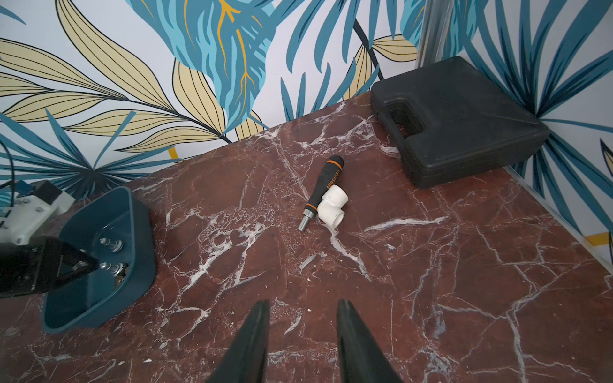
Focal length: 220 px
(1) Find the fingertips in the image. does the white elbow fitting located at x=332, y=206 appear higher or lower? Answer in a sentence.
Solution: In the image, the white elbow fitting located at x=332, y=206 appears higher than the fingertips.
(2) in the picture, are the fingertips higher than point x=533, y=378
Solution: Yes.
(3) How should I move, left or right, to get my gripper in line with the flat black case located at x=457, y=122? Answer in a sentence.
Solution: With the gripper as reference, the flat black case located at x=457, y=122 sits to the right.
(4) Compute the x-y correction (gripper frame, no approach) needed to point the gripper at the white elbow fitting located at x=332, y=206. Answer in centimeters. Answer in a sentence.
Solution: To line the gripper up with the white elbow fitting located at x=332, y=206 in its own frame, it should move 5.2cm right and 10.0cm down.
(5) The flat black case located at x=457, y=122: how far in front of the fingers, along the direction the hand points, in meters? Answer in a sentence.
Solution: In the pointing direction, the distance still to close between the jaws and the flat black case located at x=457, y=122 is 0.299m.
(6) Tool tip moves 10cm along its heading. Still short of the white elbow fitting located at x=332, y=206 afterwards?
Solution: Yes.
